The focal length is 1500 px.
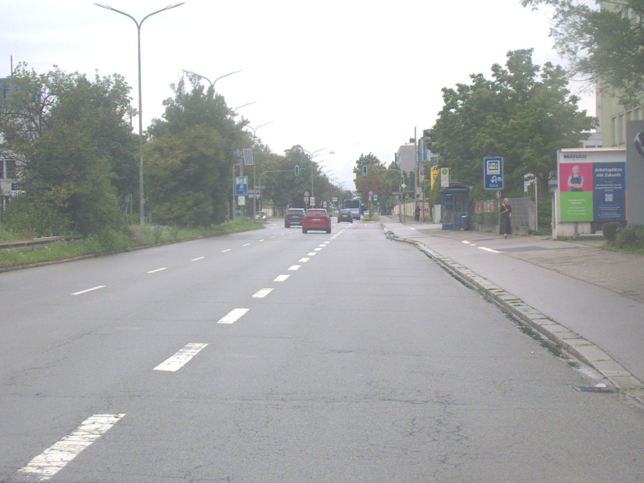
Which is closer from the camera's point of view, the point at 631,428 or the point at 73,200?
the point at 631,428

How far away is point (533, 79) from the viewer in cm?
7371

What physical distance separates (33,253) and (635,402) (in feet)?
85.5

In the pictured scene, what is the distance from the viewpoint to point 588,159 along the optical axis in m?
55.9

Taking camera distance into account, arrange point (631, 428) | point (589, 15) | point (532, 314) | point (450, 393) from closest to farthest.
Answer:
1. point (631, 428)
2. point (450, 393)
3. point (532, 314)
4. point (589, 15)

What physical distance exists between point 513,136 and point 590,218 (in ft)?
42.9

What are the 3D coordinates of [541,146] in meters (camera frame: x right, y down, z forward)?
(10.02, -4.32, 68.63)

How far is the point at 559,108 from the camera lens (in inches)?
2621

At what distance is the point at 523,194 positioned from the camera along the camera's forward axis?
7341 centimetres

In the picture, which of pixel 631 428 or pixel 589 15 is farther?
pixel 589 15

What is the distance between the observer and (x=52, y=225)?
43927 millimetres

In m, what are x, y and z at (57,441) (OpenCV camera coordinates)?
(-1.70, 1.27, 9.60)

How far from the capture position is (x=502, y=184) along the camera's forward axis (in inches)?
2883

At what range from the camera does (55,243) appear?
137 ft

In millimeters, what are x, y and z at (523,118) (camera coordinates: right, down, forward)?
(9772, -5923, 72807)

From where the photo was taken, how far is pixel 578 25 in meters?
41.7

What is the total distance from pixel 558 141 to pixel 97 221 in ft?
87.1

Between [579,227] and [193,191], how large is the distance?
28953 mm

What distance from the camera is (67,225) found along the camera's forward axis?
146 ft

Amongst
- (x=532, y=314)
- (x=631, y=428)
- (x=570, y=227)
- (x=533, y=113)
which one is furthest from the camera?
(x=533, y=113)

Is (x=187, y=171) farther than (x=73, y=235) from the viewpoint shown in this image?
Yes

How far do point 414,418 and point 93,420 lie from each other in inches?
93.8

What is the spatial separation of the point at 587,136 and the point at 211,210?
71.8 ft
